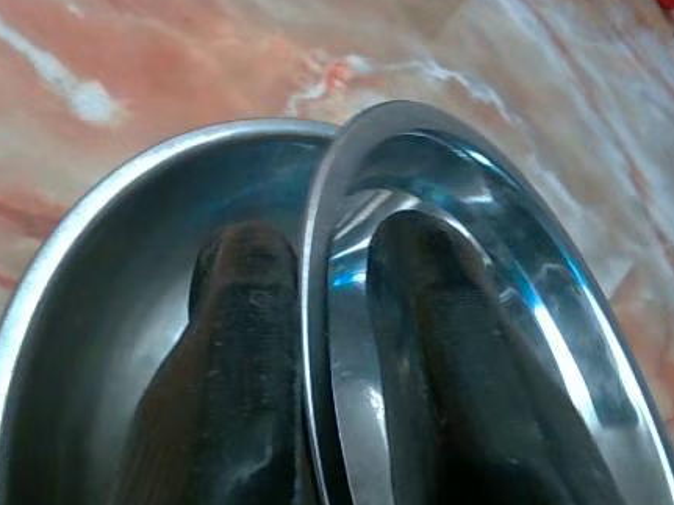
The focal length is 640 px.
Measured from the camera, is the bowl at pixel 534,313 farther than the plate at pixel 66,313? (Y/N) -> Y
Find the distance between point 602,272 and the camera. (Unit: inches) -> 12.5
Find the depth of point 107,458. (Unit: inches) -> 4.9
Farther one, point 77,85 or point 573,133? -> point 573,133
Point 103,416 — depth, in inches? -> 5.0
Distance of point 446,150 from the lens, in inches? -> 6.1
